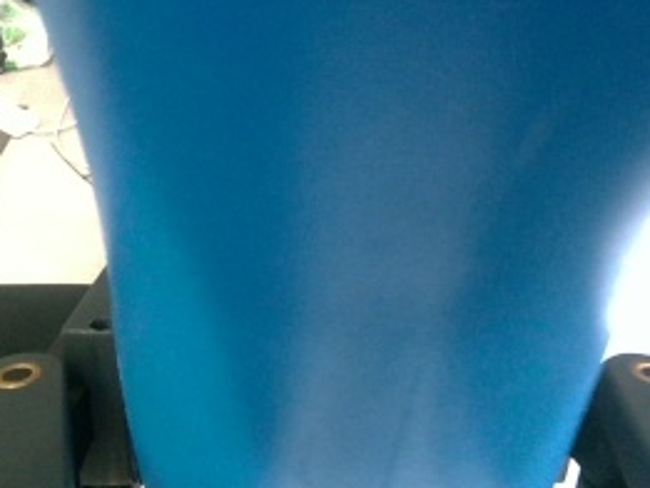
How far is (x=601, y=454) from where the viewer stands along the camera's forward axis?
74mm

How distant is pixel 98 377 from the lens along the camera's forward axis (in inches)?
2.98

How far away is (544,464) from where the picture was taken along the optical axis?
0.228ft

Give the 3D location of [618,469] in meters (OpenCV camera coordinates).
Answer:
(0.035, 0.027, 0.071)

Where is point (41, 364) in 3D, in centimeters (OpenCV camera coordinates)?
(-4.1, 1.7, 7.3)

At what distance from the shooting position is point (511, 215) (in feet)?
0.150

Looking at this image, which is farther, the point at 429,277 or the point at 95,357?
the point at 95,357

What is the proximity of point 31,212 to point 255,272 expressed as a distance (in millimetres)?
2219

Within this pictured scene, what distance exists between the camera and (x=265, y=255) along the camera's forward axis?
1.81 inches

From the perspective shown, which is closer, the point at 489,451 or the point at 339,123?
the point at 339,123

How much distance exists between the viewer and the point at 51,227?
1.885 m

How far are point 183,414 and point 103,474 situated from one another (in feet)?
0.092

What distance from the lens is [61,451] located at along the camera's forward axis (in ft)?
0.186

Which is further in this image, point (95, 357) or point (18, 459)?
point (95, 357)

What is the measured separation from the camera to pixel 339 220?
4.4 cm
